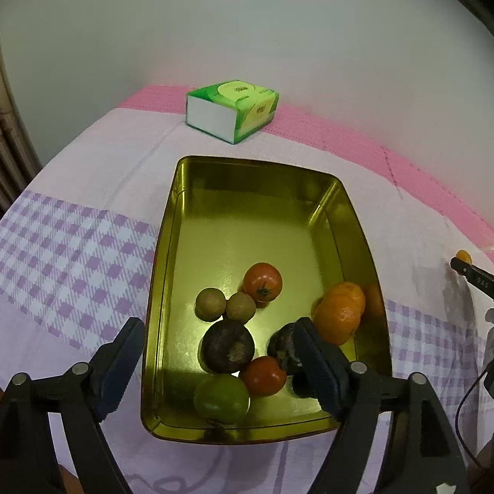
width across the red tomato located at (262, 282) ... 3 centimeters
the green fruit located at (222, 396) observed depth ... 13 centimeters
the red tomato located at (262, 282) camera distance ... 18 centimeters
